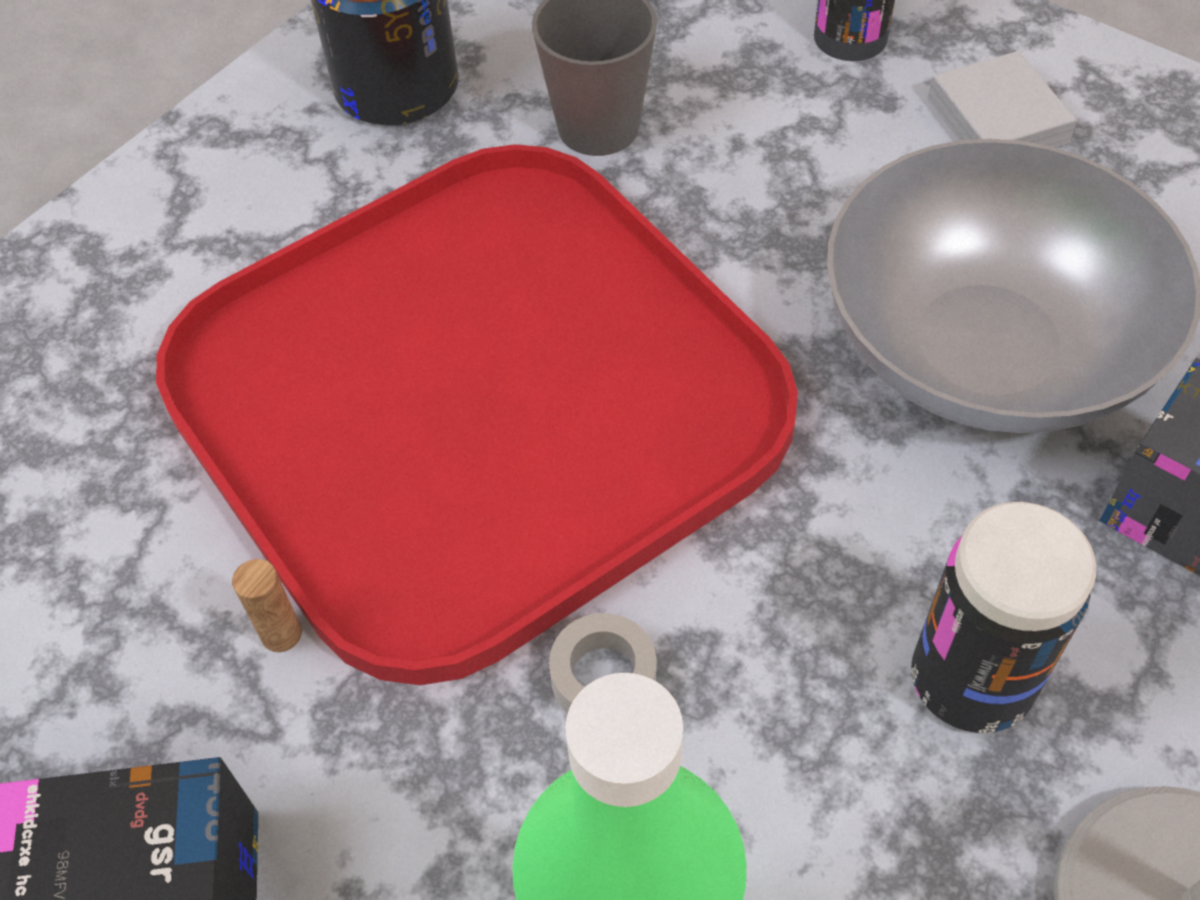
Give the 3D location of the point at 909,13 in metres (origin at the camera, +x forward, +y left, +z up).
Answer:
(0.960, -0.215, 0.303)

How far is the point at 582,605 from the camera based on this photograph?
2.328ft

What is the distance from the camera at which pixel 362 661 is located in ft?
2.231

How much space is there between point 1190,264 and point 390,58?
48.4 centimetres

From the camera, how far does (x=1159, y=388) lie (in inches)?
30.55

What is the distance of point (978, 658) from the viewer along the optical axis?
0.602 m

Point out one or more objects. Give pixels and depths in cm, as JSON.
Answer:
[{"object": "jar", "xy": [1002, 616], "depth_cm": 57.1}, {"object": "cup", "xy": [595, 89], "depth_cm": 83.4}]

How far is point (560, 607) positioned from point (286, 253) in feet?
0.955

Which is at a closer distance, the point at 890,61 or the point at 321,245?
the point at 321,245

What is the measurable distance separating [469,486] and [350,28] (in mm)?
303

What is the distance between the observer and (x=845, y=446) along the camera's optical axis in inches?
29.94

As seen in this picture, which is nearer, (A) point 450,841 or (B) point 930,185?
(A) point 450,841

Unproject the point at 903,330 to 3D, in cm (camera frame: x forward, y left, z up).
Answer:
(79.7, -17.5, 6.9)

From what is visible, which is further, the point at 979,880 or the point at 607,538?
the point at 607,538

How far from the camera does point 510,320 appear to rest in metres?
0.813

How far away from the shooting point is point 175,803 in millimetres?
583

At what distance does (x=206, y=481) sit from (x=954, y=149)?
18.26 inches

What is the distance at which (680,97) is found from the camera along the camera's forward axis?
3.016 ft
